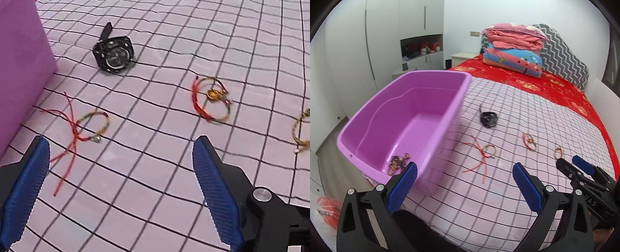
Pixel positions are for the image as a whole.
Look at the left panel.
the black watch @ (113,54) distance to camera: 40 cm
nearer the camera, the point at (139,39) or the point at (252,197): The point at (252,197)
the point at (282,212) to the black watch @ (113,54) straight line: 37 cm
distance camera to the point at (0,203): 7 cm
